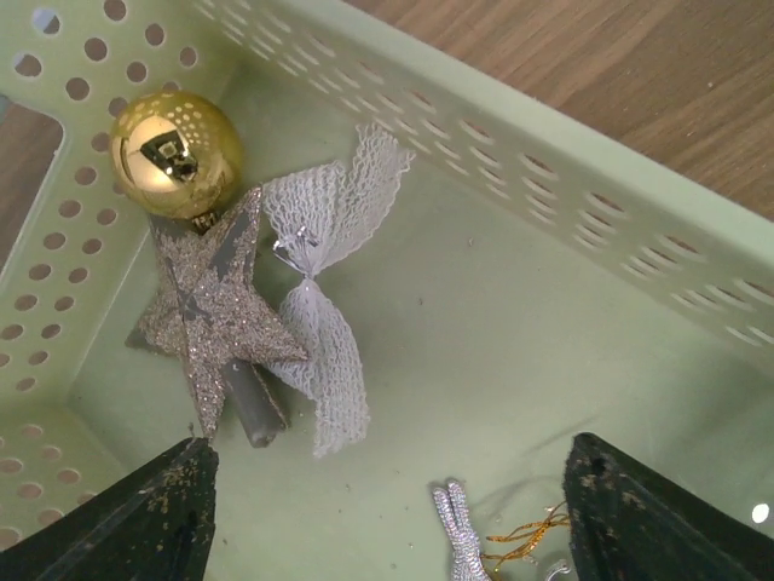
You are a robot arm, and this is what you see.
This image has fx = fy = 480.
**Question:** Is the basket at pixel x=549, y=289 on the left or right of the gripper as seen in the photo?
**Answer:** For the basket at pixel x=549, y=289, it's right.

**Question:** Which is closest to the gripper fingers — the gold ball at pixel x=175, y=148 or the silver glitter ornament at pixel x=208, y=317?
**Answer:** Closer one's the silver glitter ornament.

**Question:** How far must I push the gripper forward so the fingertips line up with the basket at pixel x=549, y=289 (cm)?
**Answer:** It's 7.3 centimetres.

